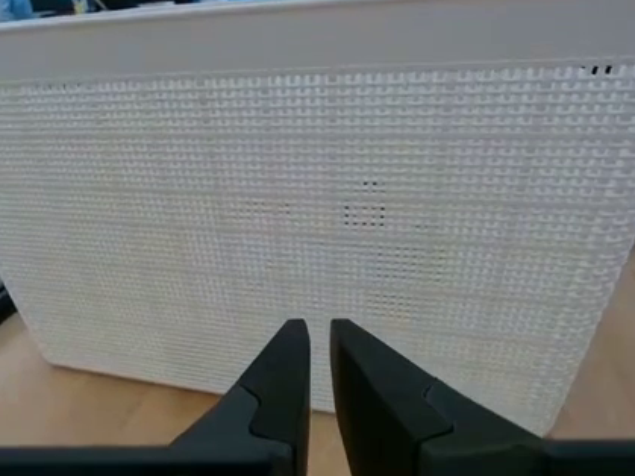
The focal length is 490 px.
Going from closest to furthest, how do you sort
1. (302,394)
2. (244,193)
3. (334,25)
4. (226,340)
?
(302,394) < (334,25) < (244,193) < (226,340)

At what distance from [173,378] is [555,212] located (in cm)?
21.3

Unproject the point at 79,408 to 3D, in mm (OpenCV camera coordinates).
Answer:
(-143, 103, 279)

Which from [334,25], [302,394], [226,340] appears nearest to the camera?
[302,394]

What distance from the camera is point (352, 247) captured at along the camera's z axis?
212 millimetres

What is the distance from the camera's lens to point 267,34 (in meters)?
0.172

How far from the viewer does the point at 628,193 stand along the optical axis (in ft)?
0.603

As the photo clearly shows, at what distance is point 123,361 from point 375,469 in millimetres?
242

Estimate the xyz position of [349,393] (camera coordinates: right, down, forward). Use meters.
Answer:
(0.005, 0.027, 0.087)

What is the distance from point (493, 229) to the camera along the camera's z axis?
199 millimetres

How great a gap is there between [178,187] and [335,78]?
0.272 feet

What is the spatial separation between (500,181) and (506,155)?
10 mm

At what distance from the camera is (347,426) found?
89 mm

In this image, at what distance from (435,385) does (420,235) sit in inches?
5.32

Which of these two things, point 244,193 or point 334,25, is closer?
point 334,25

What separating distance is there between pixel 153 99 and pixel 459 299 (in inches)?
5.99

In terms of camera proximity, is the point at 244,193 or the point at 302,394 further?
the point at 244,193

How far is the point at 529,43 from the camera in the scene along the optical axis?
163mm

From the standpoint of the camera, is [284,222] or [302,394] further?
[284,222]

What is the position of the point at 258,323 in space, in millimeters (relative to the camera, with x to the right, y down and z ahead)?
(-30, 43, 244)

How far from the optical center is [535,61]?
166 mm

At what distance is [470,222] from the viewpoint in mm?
198

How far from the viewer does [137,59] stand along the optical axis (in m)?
0.183
